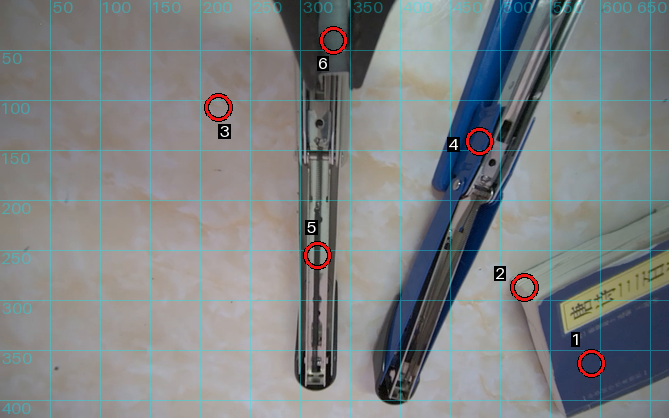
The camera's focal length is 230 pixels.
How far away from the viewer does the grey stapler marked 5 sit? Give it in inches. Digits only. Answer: 5.4
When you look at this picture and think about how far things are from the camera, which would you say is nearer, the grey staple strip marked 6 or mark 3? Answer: grey staple strip marked 6
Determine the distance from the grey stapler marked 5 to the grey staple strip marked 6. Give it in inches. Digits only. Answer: 3.9
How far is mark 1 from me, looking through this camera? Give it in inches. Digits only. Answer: 6.8
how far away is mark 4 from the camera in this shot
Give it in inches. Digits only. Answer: 4.9
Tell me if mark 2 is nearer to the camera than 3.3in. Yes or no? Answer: no
